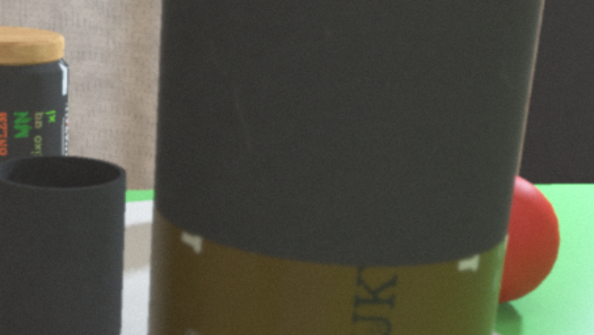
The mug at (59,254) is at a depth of 51 cm.
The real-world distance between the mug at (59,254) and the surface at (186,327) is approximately 28 cm.
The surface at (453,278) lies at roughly 24 cm from the camera.
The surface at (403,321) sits 23 cm from the camera.
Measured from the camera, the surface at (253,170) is 23 cm away.
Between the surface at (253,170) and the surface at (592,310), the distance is 48 cm.
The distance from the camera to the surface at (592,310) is 65 cm.
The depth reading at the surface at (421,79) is 22 cm.
